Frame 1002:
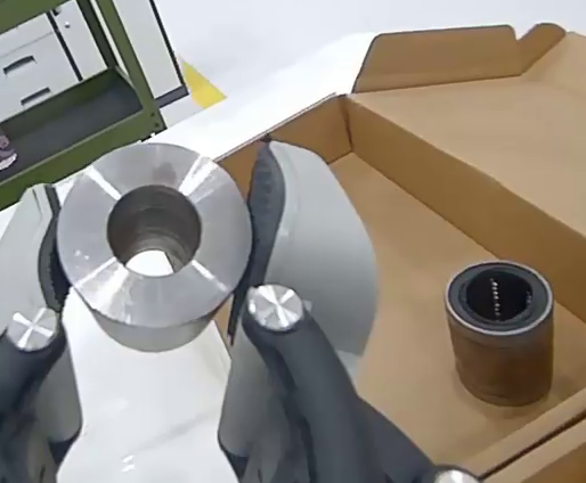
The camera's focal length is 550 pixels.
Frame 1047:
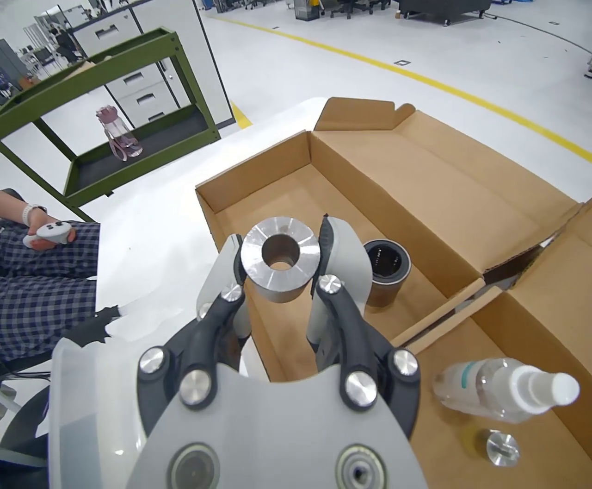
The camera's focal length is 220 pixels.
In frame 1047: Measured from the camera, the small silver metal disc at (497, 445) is 0.138 metres away.
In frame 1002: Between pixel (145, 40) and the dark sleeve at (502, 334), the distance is 1.864 metres.
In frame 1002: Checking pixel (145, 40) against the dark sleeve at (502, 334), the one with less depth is the dark sleeve at (502, 334).
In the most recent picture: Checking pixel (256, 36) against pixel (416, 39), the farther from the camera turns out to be pixel (256, 36).
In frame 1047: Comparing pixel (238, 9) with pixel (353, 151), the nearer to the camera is pixel (353, 151).
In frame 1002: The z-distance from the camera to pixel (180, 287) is 0.101 metres.
